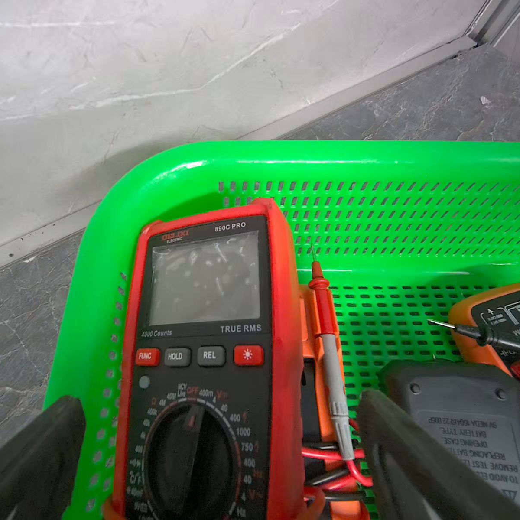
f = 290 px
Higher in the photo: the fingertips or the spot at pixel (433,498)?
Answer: the fingertips
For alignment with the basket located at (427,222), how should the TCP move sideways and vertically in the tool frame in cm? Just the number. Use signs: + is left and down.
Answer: -14.0, -1.3
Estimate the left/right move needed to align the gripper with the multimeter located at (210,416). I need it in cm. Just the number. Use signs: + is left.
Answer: +0.4
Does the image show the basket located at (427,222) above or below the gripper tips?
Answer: above
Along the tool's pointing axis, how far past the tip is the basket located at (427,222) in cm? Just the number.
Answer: 12.1
